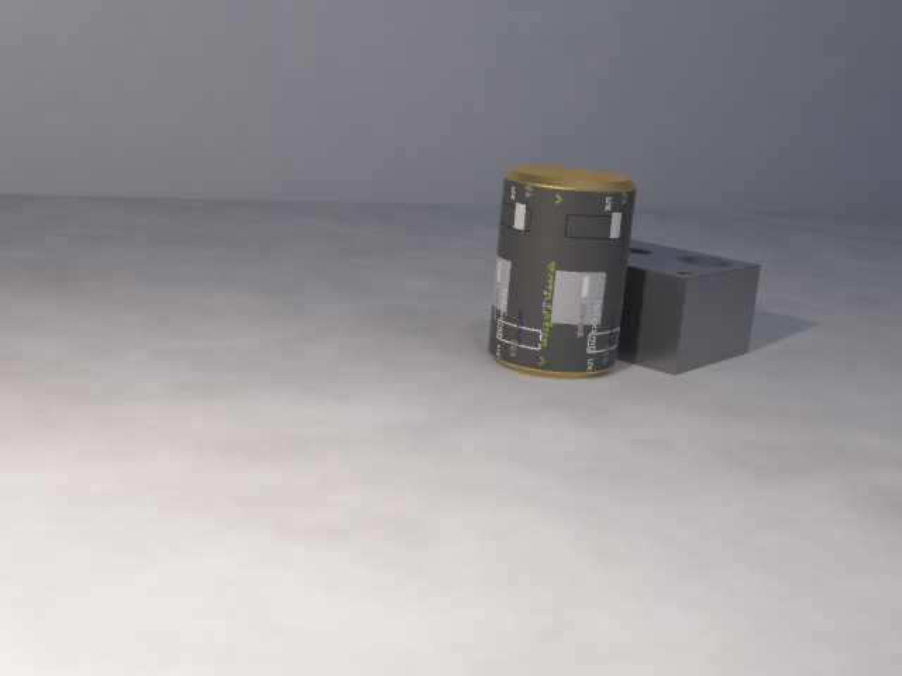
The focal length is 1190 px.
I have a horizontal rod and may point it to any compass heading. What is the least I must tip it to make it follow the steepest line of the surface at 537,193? ~90°
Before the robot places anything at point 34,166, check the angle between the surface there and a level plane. ~90°
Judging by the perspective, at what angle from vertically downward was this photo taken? ~76°
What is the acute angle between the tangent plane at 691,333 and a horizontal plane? ~90°
